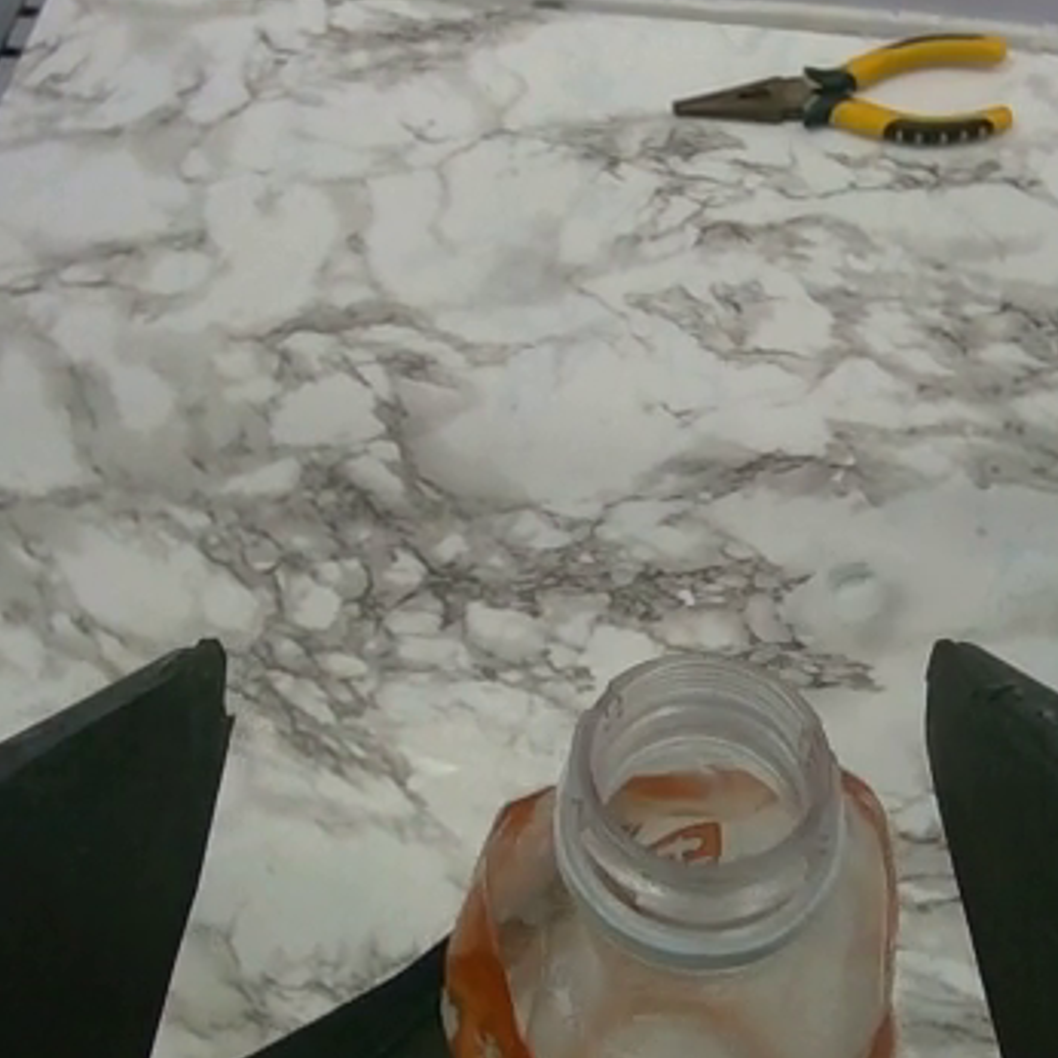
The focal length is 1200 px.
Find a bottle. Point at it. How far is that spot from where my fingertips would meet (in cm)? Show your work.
Where the fingertips would meet: at (570, 679), depth ~ 14.9 cm
Bottle: at (674, 940), depth ~ 12.2 cm
Forward = object depth - fingertip depth = 12.2 - 14.9 = -2.7 cm
Right of the fingertips ~ 1.2 cm
Down from the fingertips ~ 2.3 cm
Total distance = sqrt(forward**2 + right**2 + down**2) = sqrt((-2.7)**2 + 1.2**2 + 2.3**2) = 3.7 cm
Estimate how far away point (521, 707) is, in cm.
52.9
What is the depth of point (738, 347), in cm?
56.6
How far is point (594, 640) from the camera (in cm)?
53.3
